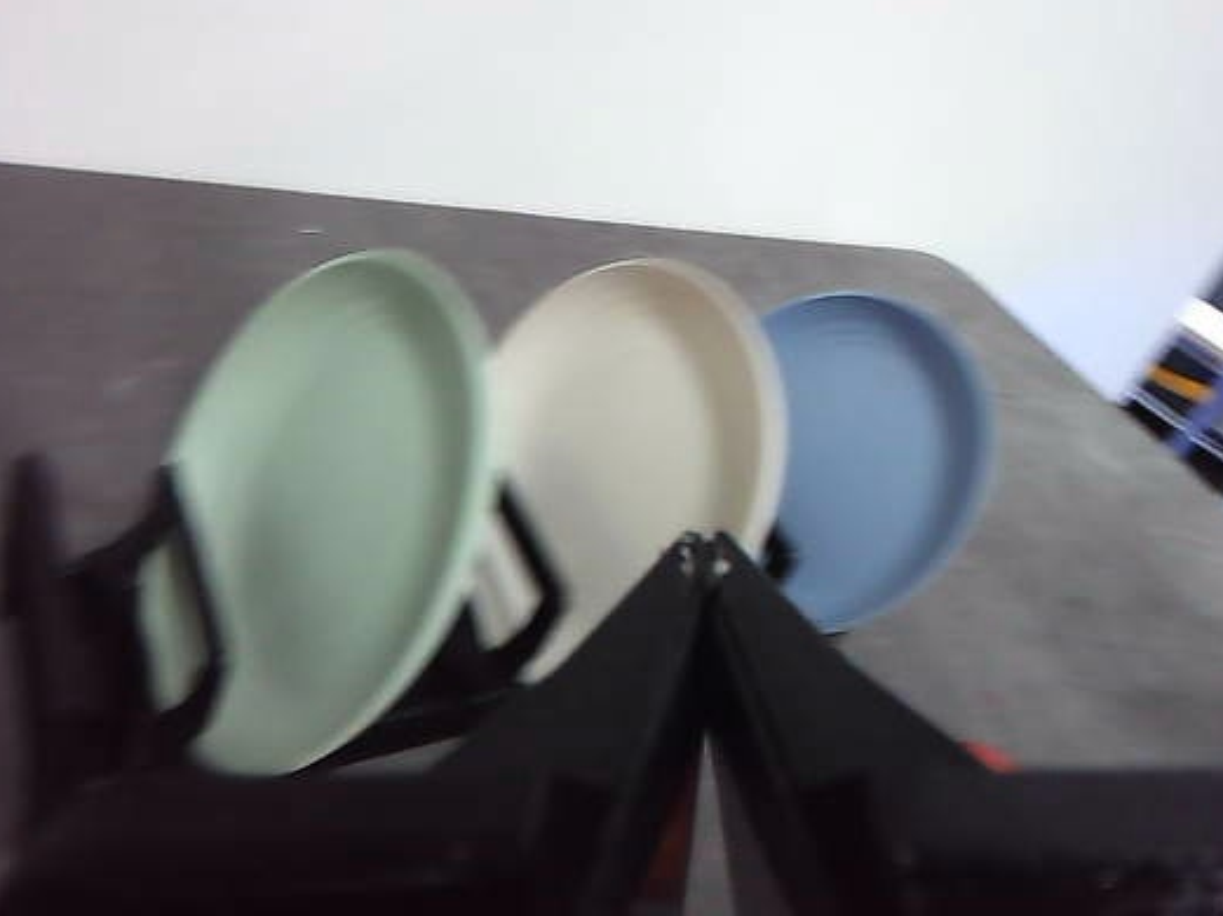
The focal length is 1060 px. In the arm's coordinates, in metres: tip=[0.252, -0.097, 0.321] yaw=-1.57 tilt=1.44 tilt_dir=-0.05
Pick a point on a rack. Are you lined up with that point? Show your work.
Rack: at (102, 632)
Going straight down, the gripper lands: below the image
Offset right in the image: about -0.143 m
Offset up in the image: about 0.214 m
Image right, in the arm's axes = (cos(yaw), sin(yaw)) = (cos(-1.57), sin(-1.57)) = (0.001, -1.000)
Image up, in the arm's axes = (-sin(yaw), cos(yaw)) = (1.000, 0.001)
Move = offset right * image right + offset up * image up = -0.143 * (0.001, -1.000) + 0.214 * (1.000, 0.001) = (0.214, 0.143) m
Target = tip + move = (0.252, -0.097) + (0.214, 0.143) = (0.466, 0.046) m
Length of the move = sqrt(0.214^2 + 0.143^2) = 0.257 m
Lined up (within 0.02 m)? 0.257 >= 0.02, so no
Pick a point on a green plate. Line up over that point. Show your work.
Green plate: at (322, 492)
Going straight down, the gripper lands: below the image
Offset right in the image: about -0.082 m
Offset up in the image: about 0.253 m
Image right, in the arm's axes = (cos(yaw), sin(yaw)) = (cos(-1.57), sin(-1.57)) = (0.001, -1.000)
Image up, in the arm's axes = (-sin(yaw), cos(yaw)) = (1.000, 0.001)
Move = offset right * image right + offset up * image up = -0.082 * (0.001, -1.000) + 0.253 * (1.000, 0.001) = (0.253, 0.082) m
Target = tip + move = (0.252, -0.097) + (0.253, 0.082) = (0.505, -0.015) m
Length of the move = sqrt(0.253^2 + 0.082^2) = 0.266 m
Lined up before moving (within 0.02 m)? 0.266 >= 0.02, so no
